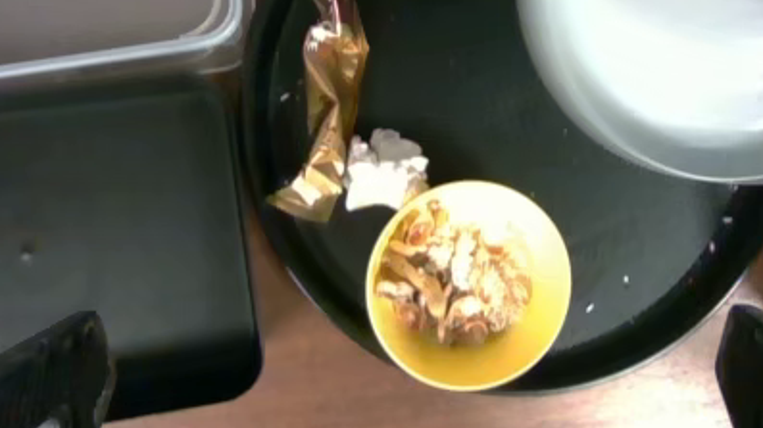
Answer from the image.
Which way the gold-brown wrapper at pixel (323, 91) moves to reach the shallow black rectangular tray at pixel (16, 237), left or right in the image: left.
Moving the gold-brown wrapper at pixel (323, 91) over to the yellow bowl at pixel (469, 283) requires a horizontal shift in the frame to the right.
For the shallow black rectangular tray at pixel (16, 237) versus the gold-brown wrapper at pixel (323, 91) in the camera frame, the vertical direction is down.
